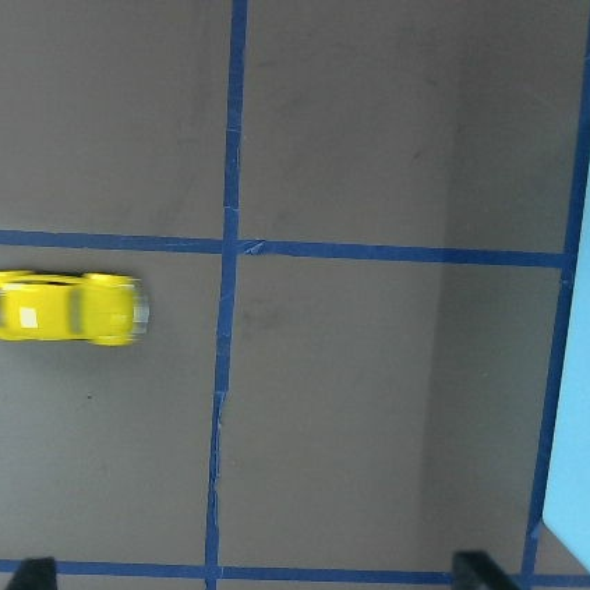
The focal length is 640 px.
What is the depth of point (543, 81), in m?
0.429
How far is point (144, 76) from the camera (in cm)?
42.3
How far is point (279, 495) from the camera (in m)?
0.471
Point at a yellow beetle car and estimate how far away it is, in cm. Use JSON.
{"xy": [14, 306], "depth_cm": 42.3}
